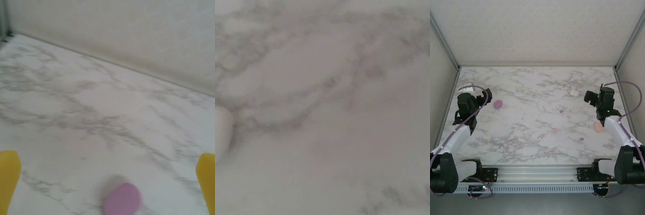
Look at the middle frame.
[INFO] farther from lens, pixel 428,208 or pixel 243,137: Pixel 243,137.
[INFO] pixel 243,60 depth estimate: 32 cm.
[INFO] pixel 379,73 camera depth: 29 cm.
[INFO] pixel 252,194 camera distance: 26 cm.
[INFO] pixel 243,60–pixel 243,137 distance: 8 cm.
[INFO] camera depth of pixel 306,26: 32 cm.
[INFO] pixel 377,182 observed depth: 25 cm.
